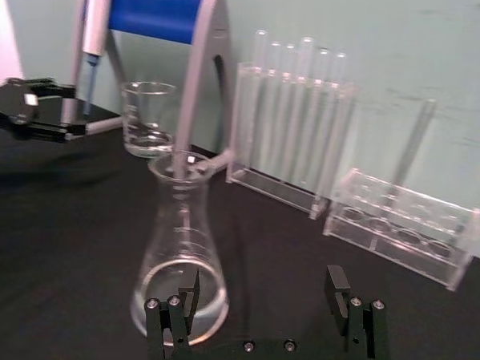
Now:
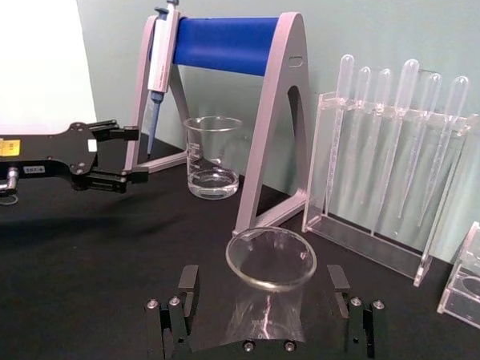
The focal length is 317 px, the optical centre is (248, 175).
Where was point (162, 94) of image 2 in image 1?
[98, 57]
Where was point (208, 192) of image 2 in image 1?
[145, 152]
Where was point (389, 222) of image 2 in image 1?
[297, 173]
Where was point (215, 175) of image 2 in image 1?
[151, 136]
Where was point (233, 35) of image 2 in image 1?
[165, 6]
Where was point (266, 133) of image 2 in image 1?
[194, 95]
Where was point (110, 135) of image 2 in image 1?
[48, 91]
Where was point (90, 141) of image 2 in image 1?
[27, 96]
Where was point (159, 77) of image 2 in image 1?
[95, 40]
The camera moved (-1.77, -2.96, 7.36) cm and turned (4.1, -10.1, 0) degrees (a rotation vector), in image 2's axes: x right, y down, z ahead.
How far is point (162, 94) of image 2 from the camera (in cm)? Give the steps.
Match in image 1: (98, 57)
Lens distortion: small
Without the rotation = (98, 57) rotated by (-4.1, 10.1, 0) degrees = (164, 89)
Shift in y = 89 - 94 = -5 px, too small to triangulate
Depth ≈ 48.6 cm
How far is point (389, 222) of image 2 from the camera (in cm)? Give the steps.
Match in image 1: (297, 173)
Lens distortion: small
Without the rotation = (297, 173) rotated by (-4.1, 10.1, 0) degrees = (357, 196)
Shift in x = 357 - 389 = -32 px
Pixels from centre = 357 - 248 = 109 px
Depth = (focal length * move right - pixels from centre * move ahead) / shift = (317 * (-1.77) - 109 * 7.36) / (-32) = (-561.09 - 802.24) / (-32) = -1363.33 / (-32) = 42.6 cm
